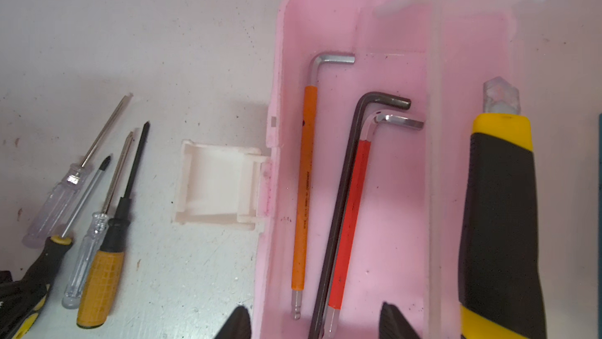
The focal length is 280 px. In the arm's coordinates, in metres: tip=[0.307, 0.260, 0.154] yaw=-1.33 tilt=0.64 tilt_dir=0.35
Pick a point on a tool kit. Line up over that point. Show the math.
Tool kit: at (278, 95)
Where the gripper would land: (320, 257)
Offset right in the picture ≈ -0.024 m
Offset up in the picture ≈ 0.104 m
Picture right, in the arm's axes = (cos(yaw), sin(yaw)) = (cos(-1.33), sin(-1.33)) = (0.238, -0.971)
Picture up, in the arm's axes = (-sin(yaw), cos(yaw)) = (0.971, 0.238)
Move = offset right * picture right + offset up * picture up = -0.024 * (0.238, -0.971) + 0.104 * (0.971, 0.238) = (0.095, 0.048) m
Goal = tip + move = (0.307, 0.260) + (0.095, 0.048) = (0.402, 0.308) m
Distance to move = sqrt(0.095^2 + 0.048^2) = 0.106 m
Lined up to begin with (within 0.02 m)? 0.106 >= 0.02, so no
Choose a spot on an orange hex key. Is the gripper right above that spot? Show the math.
Orange hex key: at (304, 190)
Where the gripper would land: (320, 257)
Offset right in the picture ≈ -0.013 m
Offset up in the picture ≈ 0.051 m
Picture right, in the arm's axes = (cos(yaw), sin(yaw)) = (cos(-1.33), sin(-1.33)) = (0.238, -0.971)
Picture up, in the arm's axes = (-sin(yaw), cos(yaw)) = (0.971, 0.238)
Move = offset right * picture right + offset up * picture up = -0.013 * (0.238, -0.971) + 0.051 * (0.971, 0.238) = (0.046, 0.025) m
Goal = tip + move = (0.307, 0.260) + (0.046, 0.025) = (0.353, 0.285) m
Distance to move = sqrt(0.046^2 + 0.025^2) = 0.052 m
Lined up (within 0.02 m)? 0.052 >= 0.02, so no
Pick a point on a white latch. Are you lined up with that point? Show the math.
White latch: at (219, 190)
Where the gripper would land: (320, 257)
Offset right in the picture ≈ -0.062 m
Offset up in the picture ≈ 0.047 m
Picture right, in the arm's axes = (cos(yaw), sin(yaw)) = (cos(-1.33), sin(-1.33)) = (0.238, -0.971)
Picture up, in the arm's axes = (-sin(yaw), cos(yaw)) = (0.971, 0.238)
Move = offset right * picture right + offset up * picture up = -0.062 * (0.238, -0.971) + 0.047 * (0.971, 0.238) = (0.031, 0.071) m
Goal = tip + move = (0.307, 0.260) + (0.031, 0.071) = (0.338, 0.331) m
Distance to move = sqrt(0.031^2 + 0.071^2) = 0.077 m
Lined up (within 0.02 m)? 0.077 >= 0.02, so no
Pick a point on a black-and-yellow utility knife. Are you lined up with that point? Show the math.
Black-and-yellow utility knife: at (500, 237)
Where the gripper would land: (320, 257)
Offset right in the picture ≈ 0.095 m
Offset up in the picture ≈ 0.022 m
Picture right, in the arm's axes = (cos(yaw), sin(yaw)) = (cos(-1.33), sin(-1.33)) = (0.238, -0.971)
Picture up, in the arm's axes = (-sin(yaw), cos(yaw)) = (0.971, 0.238)
Move = offset right * picture right + offset up * picture up = 0.095 * (0.238, -0.971) + 0.022 * (0.971, 0.238) = (0.044, -0.087) m
Goal = tip + move = (0.307, 0.260) + (0.044, -0.087) = (0.351, 0.173) m
Distance to move = sqrt(0.044^2 + (-0.087)^2) = 0.097 m
Lined up (within 0.02 m)? 0.097 >= 0.02, so no
